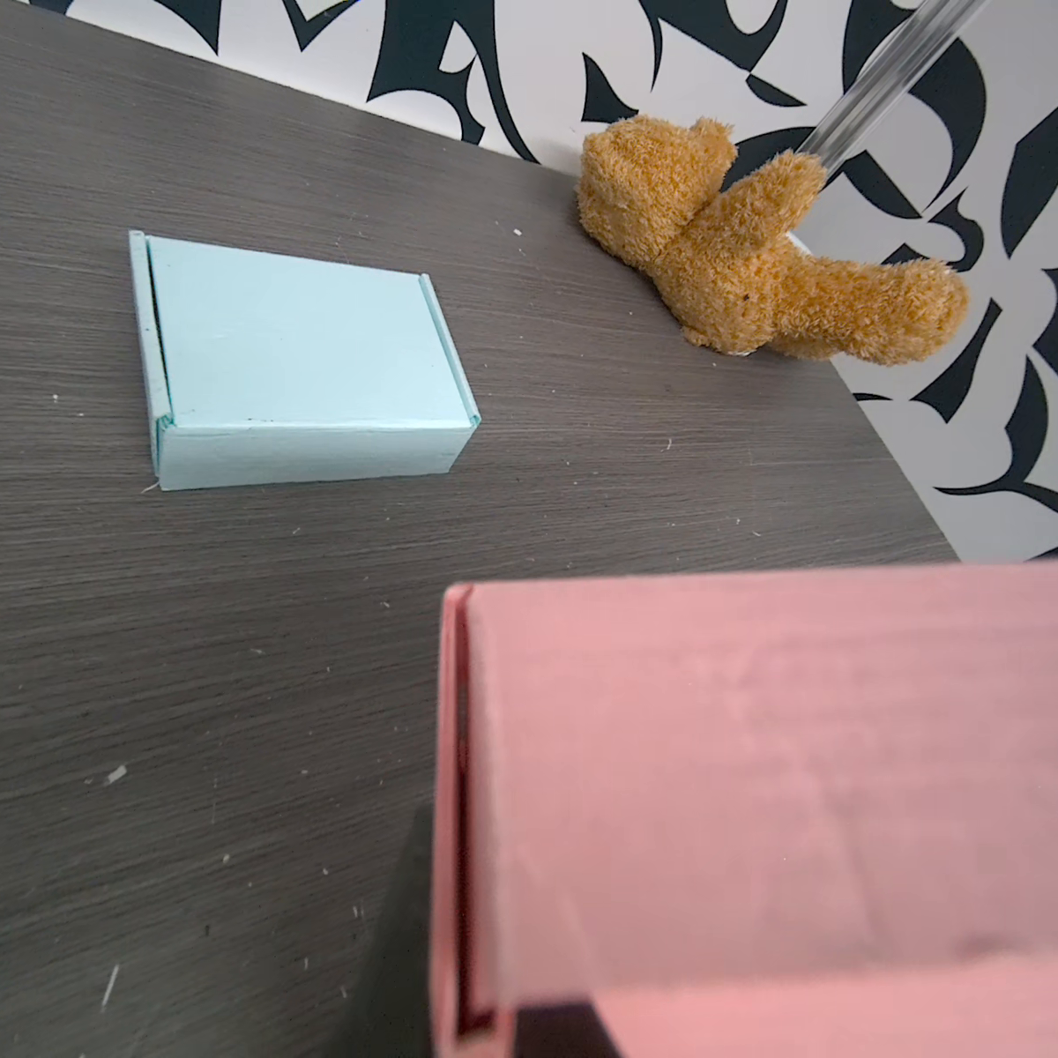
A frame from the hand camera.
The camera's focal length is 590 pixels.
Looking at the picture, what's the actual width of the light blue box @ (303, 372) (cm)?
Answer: 11.0 centimeters
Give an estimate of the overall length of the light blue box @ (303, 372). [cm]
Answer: 15.4 centimeters
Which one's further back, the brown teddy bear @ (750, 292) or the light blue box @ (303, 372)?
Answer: The brown teddy bear
